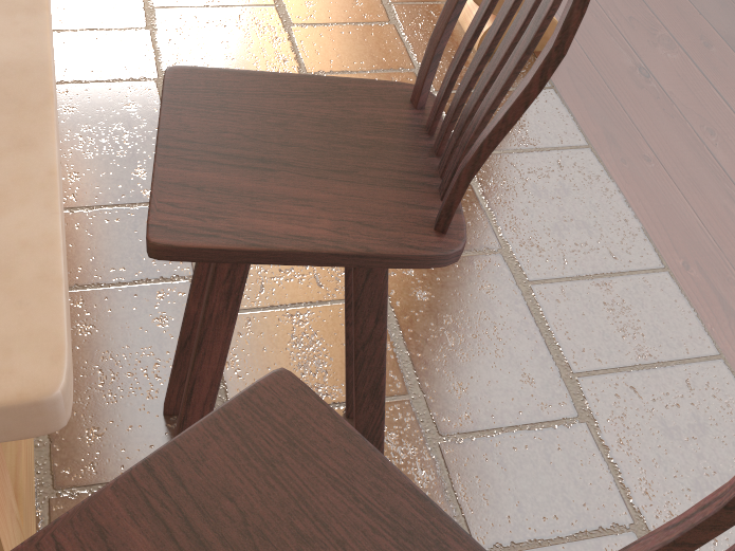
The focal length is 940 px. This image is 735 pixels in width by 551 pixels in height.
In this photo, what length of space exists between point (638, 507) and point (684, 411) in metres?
0.31

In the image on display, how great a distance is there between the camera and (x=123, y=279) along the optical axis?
2.25 meters

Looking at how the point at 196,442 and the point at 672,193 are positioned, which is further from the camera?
the point at 672,193

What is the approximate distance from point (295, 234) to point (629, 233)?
1635mm

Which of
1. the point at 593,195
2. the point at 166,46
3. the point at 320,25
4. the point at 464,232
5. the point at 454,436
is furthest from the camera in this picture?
the point at 320,25

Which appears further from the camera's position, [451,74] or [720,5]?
[720,5]

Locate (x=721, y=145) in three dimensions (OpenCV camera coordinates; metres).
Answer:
(1.11, -0.41, 2.98)

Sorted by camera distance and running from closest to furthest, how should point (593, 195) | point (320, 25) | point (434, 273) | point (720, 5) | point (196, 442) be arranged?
point (196, 442), point (434, 273), point (593, 195), point (320, 25), point (720, 5)

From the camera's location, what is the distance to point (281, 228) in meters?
1.22

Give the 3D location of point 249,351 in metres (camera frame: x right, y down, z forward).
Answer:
(-0.27, 0.18, 2.16)

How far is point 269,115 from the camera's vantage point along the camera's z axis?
4.53 ft

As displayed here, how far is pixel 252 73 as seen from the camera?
1446 millimetres

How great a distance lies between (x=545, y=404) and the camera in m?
2.17

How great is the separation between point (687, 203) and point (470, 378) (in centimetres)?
100

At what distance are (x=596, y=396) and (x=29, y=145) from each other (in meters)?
1.77

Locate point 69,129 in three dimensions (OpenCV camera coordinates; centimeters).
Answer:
(-83, -41, 260)

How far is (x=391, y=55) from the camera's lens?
121 inches

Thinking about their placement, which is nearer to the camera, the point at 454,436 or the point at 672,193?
the point at 454,436

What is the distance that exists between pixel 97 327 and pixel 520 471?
3.30ft

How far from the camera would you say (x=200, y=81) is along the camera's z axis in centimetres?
141

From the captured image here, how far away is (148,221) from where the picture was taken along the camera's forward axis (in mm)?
1197

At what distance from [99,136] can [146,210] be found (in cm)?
33

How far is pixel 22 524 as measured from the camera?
157 cm
